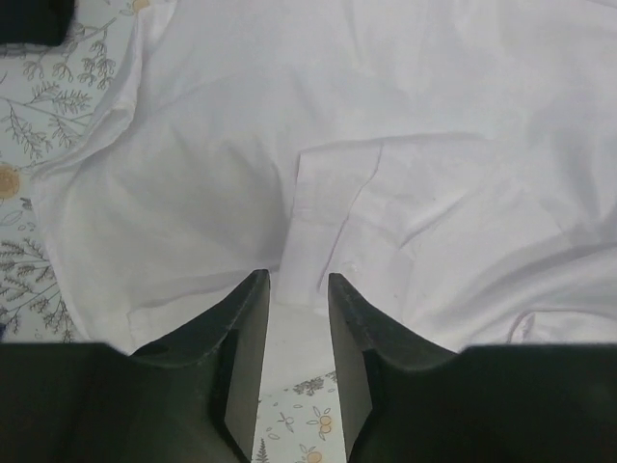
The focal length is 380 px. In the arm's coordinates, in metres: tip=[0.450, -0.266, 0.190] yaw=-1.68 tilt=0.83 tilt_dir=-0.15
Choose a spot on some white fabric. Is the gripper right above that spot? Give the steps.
White fabric: at (418, 149)
Where the gripper would land: (292, 246)
Offset right in the image ~ 0.103 m
Offset up in the image ~ 0.081 m
Image right, in the arm's axes = (cos(yaw), sin(yaw)) = (cos(-1.68), sin(-1.68)) = (-0.109, -0.994)
Image up, in the arm's axes = (-sin(yaw), cos(yaw)) = (0.994, -0.109)
Move = offset right * image right + offset up * image up = 0.103 * (-0.109, -0.994) + 0.081 * (0.994, -0.109) = (0.069, -0.111) m
New position = tip + move = (0.450, -0.266) + (0.069, -0.111) = (0.519, -0.377) m
Length of the move = sqrt(0.069**2 + (-0.111)**2) = 0.131 m
Lined up (within 0.02 m)? 0.131 >= 0.02, so no
